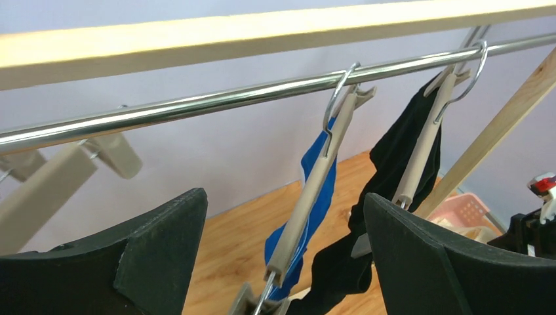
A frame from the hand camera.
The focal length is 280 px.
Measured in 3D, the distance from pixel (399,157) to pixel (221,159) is 359 millimeters.
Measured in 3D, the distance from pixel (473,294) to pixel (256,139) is 542 millimeters.
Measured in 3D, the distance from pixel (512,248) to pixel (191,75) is 627 millimeters.
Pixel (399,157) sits 324 millimeters from the camera.
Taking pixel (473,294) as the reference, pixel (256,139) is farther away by 528 millimeters.
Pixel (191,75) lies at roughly 414 millimeters from the camera.
